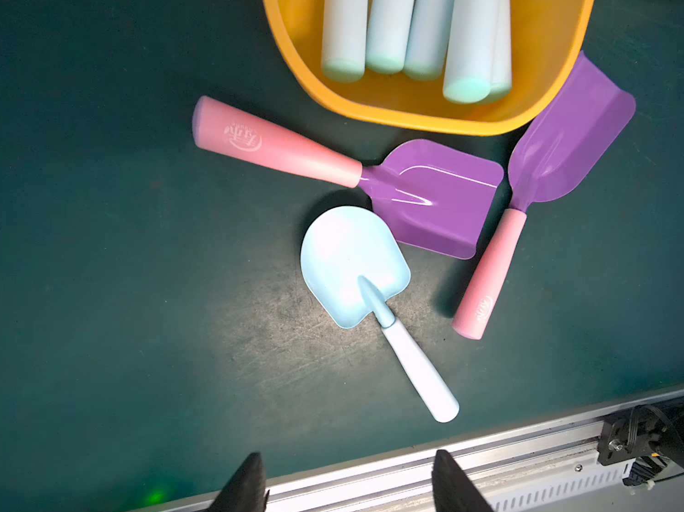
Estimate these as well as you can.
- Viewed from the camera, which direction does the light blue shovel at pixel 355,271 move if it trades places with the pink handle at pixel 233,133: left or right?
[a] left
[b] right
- [a] left
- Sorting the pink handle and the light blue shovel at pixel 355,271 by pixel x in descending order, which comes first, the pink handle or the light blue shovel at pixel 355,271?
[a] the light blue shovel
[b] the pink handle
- [a] the light blue shovel
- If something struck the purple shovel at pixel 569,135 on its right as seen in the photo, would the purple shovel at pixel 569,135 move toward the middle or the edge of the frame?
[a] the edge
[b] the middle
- [b] the middle
